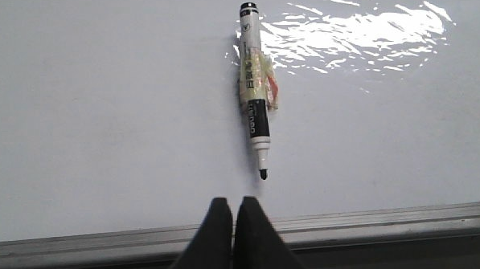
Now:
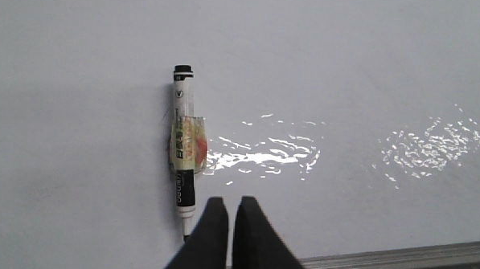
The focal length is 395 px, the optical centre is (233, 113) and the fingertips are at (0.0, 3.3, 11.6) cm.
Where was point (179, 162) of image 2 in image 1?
[250, 91]
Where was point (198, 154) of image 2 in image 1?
[269, 89]
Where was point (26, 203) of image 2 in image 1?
[102, 147]
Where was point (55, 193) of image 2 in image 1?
[130, 137]
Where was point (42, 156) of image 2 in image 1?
[117, 103]
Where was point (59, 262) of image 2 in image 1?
[133, 207]
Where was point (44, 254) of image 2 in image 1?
[119, 198]
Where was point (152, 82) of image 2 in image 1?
[219, 33]
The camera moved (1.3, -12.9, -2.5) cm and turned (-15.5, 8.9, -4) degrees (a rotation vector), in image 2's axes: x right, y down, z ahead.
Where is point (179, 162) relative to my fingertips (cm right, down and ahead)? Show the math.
Same point in image 1: (250, 91)
Lens distortion: small
Corrected for the turn = (250, 91) rotated by (15.5, -8.9, 4) degrees = (193, -22)
Shift in y = -22 - 162 = -184 px
Pixels from centre = -22 - 113 = -135 px
Depth = (focal length * move down - pixels from centre * move ahead) / shift = (395 * (-12.9) - (-135) * (-2.5)) / (-184) = (-5095.5 - 337.5) / (-184) = -5433 / (-184) = 29.5 cm
Right of the camera = (x - centre x) * depth / focal length = (179 - 233) * 29.5 / 395 = -4.0 cm
Down from the camera = (y - centre y) * depth / focal length = (162 - 113) * 29.5 / 395 = 3.7 cm
Offset = (right, down, depth) - fingertips = (-4.0, 3.7, 29.5) - (0.0, 3.3, 11.6) = (-4.0, 0.4, 17.9) cm
Would closing now pinch that exact spot? no
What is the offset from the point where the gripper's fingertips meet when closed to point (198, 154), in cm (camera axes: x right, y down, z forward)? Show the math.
Same point in image 1: (269, 89)
Lens distortion: small
Corrected for the turn = (269, 89) rotated by (15.5, -8.9, 4) degrees = (213, -22)
Shift in y = -22 - 154 = -176 px
Pixels from centre = -22 - 113 = -135 px
Depth = (focal length * move down - pixels from centre * move ahead) / shift = (395 * (-12.9) - (-135) * (-2.5)) / (-176) = (-5095.5 - 337.5) / (-176) = -5433 / (-176) = 30.9 cm
Right of the camera = (x - centre x) * depth / focal length = (198 - 233) * 30.9 / 395 = -2.7 cm
Down from the camera = (y - centre y) * depth / focal length = (154 - 113) * 30.9 / 395 = 3.2 cm
Offset = (right, down, depth) - fingertips = (-2.7, 3.2, 30.9) - (0.0, 3.3, 11.6) = (-2.7, -0.1, 19.3) cm
Would closing now pinch that exact spot? no
